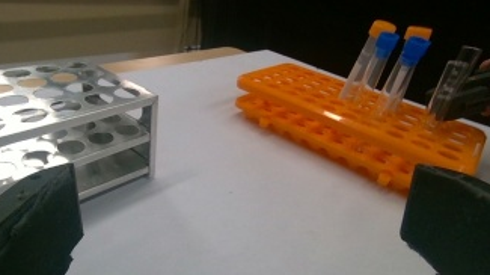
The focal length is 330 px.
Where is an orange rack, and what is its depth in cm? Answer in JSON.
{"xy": [379, 144], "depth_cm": 29.6}
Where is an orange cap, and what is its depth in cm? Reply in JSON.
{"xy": [380, 26], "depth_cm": 30.2}
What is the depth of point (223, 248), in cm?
22.6
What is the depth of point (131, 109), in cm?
22.8
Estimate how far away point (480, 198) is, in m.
0.072
